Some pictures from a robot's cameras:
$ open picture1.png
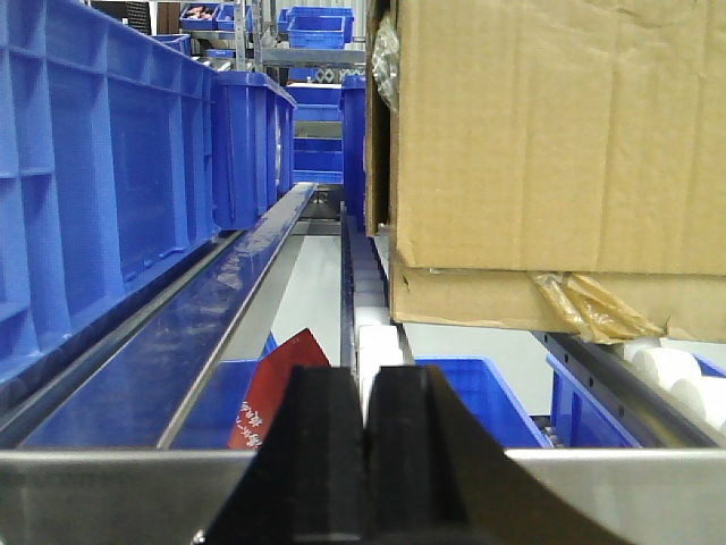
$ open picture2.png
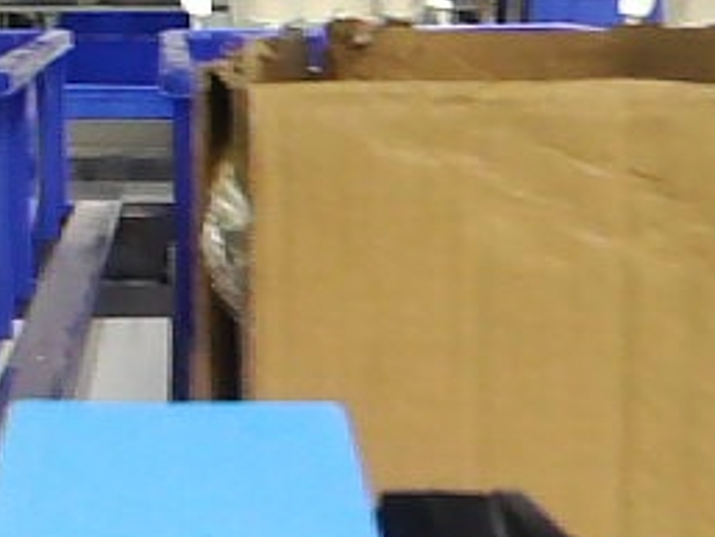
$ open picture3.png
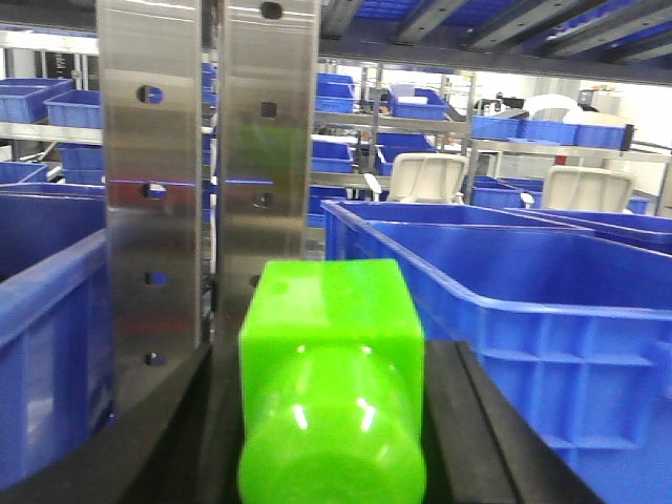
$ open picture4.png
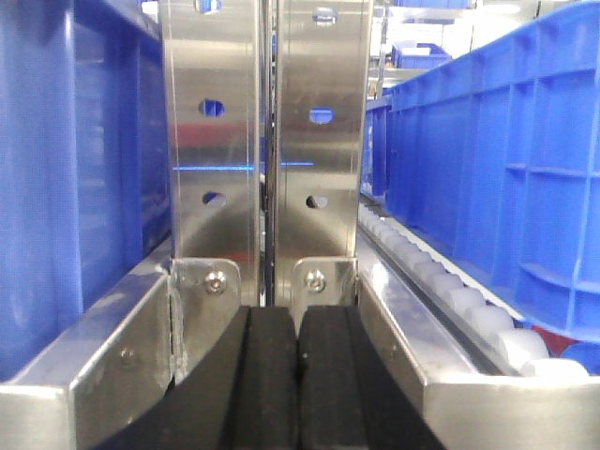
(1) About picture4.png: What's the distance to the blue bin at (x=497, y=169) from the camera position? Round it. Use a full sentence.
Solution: The blue bin at (x=497, y=169) is at a depth of 30cm.
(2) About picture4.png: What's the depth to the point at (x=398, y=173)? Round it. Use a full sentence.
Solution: The estimated depth of the point at (x=398, y=173) from the camera is 54cm.
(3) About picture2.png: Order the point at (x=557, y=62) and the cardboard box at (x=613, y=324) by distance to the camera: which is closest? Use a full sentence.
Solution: Comparing the point at (x=557, y=62) and the cardboard box at (x=613, y=324), the smaller distance from the camera belongs to the cardboard box at (x=613, y=324).
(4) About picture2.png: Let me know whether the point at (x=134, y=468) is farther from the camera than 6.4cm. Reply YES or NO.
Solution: YES.
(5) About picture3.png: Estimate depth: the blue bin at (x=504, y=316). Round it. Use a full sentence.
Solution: The blue bin at (x=504, y=316) appears at a camera distance of 27cm.
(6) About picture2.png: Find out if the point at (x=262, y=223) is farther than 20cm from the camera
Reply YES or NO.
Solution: YES.
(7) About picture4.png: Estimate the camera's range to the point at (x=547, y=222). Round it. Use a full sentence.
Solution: The depth of the point at (x=547, y=222) is 24cm.
